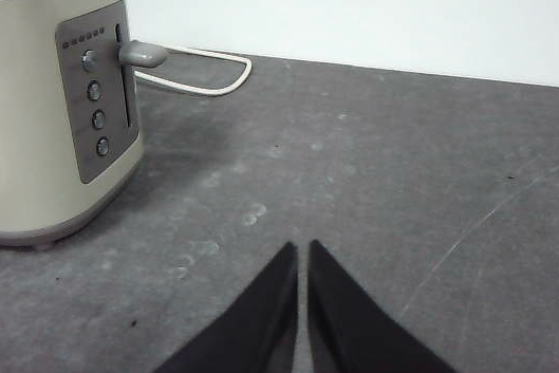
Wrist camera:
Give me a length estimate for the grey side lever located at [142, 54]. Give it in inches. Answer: 1.3
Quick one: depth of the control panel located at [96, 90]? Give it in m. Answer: 0.323
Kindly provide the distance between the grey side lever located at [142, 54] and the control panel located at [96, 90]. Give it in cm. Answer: 4.0
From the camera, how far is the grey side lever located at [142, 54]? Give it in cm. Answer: 33.9
